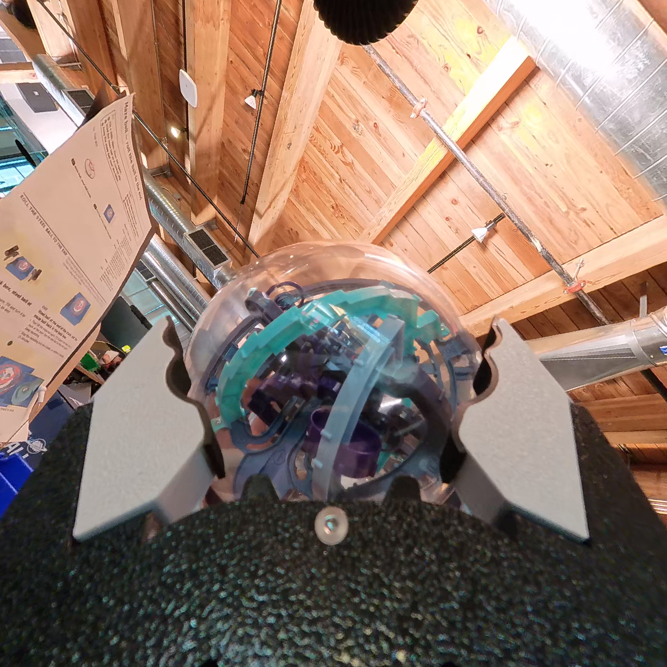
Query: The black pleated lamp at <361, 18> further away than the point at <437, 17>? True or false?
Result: false
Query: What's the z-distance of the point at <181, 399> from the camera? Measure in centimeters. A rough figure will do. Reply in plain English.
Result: Measured from the camera, the point at <181, 399> is 8 centimeters away.
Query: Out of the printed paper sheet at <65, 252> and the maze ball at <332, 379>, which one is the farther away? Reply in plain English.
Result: Seen from the camera, of the printed paper sheet at <65, 252> and the maze ball at <332, 379> the further one is the printed paper sheet.
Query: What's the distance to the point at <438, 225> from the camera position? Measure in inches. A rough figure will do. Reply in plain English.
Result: The camera sees the point at <438, 225> at a depth of 98 inches.
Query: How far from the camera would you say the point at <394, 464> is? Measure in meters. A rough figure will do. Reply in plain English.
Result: Measured from the camera, the point at <394, 464> is 0.11 meters away.
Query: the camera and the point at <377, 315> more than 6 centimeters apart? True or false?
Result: true
